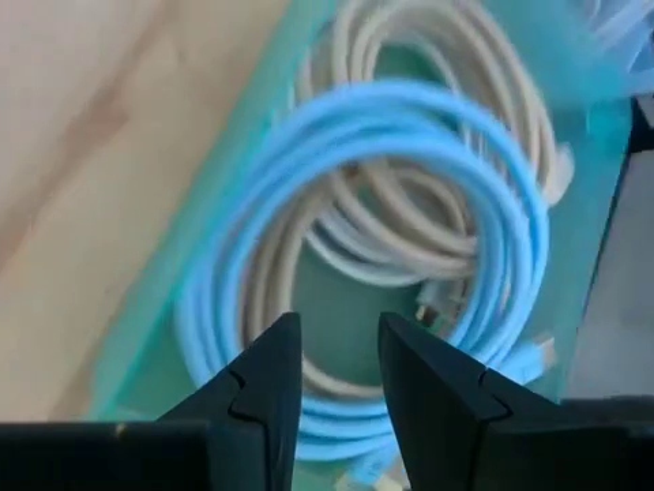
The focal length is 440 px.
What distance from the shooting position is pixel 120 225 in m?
0.158

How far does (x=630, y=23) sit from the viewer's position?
345 millimetres

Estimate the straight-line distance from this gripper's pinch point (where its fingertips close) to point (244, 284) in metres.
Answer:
0.070

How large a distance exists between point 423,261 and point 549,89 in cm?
14.3

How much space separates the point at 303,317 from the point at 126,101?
0.380 ft

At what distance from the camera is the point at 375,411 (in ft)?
0.595

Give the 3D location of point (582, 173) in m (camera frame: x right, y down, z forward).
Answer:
(0.140, -0.039, 0.252)

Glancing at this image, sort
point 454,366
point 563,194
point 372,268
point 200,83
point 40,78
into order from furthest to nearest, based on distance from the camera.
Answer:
point 563,194 > point 372,268 > point 200,83 > point 40,78 > point 454,366

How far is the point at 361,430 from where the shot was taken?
17.7 centimetres

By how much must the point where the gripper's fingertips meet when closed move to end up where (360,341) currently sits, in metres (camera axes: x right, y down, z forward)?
(0.014, 0.028, 0.113)

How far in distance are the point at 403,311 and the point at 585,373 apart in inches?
90.08

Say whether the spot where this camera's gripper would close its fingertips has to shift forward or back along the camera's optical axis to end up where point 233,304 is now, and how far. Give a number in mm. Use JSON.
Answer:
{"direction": "forward", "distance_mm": 50}

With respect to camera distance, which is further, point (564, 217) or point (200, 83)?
point (564, 217)

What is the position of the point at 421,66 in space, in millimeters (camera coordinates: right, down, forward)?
(50, -95, 238)

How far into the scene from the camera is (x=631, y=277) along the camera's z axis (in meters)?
2.379

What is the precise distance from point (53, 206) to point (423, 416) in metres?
0.136

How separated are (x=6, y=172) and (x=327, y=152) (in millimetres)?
108

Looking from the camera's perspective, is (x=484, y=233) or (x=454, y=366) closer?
(x=454, y=366)

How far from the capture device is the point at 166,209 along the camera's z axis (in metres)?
0.168

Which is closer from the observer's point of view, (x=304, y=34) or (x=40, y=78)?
(x=40, y=78)

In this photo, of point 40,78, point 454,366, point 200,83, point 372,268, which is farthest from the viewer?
point 372,268

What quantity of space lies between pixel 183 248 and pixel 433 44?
0.534 ft

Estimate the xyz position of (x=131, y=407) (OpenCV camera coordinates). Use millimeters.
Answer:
(-73, 60, 159)

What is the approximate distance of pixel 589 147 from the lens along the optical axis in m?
0.257

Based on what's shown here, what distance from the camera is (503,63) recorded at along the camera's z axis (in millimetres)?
236

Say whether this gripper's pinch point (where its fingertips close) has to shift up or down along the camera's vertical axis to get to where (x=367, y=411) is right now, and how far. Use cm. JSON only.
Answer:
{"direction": "down", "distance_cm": 4.7}

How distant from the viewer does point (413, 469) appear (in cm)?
8.3
